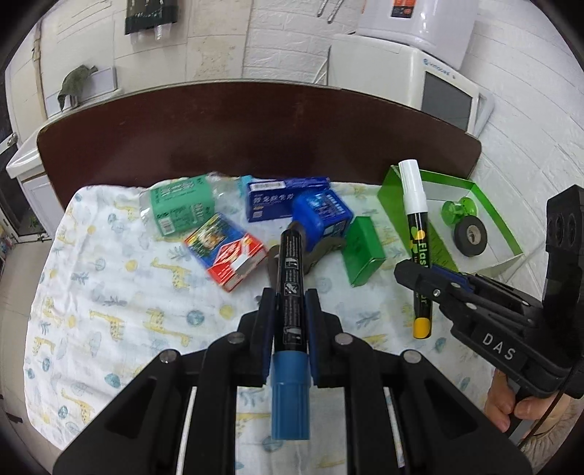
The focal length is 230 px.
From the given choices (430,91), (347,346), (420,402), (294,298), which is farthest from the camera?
(430,91)

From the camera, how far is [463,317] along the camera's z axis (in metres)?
0.084

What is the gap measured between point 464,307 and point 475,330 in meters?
0.015

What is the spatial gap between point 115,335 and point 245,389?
15.3 centimetres

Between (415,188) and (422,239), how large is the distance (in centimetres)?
3.7

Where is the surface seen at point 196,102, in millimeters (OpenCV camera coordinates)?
(-117, -166, 216)

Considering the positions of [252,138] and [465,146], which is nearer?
[252,138]

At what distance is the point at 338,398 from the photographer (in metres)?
0.172

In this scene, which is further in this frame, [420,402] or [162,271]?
[162,271]

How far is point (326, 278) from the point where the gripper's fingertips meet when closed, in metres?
0.136

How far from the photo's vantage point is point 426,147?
316 millimetres

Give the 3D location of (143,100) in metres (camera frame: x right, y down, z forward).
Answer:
(-0.186, -0.172, 0.191)

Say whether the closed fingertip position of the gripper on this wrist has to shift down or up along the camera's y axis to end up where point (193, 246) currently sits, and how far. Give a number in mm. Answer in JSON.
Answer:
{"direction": "up", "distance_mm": 26}

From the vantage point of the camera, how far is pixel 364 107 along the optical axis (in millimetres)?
255

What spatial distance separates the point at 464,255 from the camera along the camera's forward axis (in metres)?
0.322

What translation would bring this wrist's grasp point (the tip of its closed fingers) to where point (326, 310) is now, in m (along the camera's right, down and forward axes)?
(0.037, 0.043, 0.103)

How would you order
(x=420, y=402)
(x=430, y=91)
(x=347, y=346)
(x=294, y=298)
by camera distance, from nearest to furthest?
(x=420, y=402) < (x=347, y=346) < (x=294, y=298) < (x=430, y=91)

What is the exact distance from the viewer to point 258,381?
0.215 feet

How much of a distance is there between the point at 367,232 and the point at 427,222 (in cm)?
9.3

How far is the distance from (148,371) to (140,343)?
0.171m

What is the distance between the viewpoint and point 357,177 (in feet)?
1.149

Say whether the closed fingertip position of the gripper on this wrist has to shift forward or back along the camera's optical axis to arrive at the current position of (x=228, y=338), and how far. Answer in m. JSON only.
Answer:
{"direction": "back", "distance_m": 0.053}

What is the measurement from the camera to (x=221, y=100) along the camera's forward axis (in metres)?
0.223

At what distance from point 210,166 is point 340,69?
1.608 feet

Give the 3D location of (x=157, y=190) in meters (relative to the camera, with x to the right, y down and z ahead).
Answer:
(-0.169, -0.060, 0.237)

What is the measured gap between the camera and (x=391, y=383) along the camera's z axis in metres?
0.065

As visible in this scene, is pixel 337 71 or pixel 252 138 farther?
pixel 337 71
